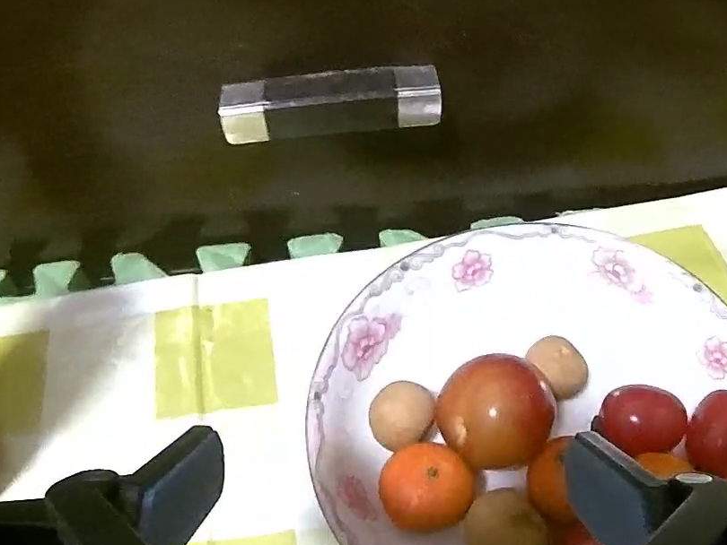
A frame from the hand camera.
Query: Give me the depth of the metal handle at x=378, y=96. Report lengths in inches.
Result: 10.2 inches, roughly.
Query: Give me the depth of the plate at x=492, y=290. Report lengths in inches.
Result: 11.4 inches, roughly.
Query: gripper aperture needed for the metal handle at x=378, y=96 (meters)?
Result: About 0.026 meters.
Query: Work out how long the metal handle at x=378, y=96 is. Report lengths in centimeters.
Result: It comes to about 9.0 centimeters.
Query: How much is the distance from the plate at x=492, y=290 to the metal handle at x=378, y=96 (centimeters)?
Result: Approximately 9.7 centimeters.
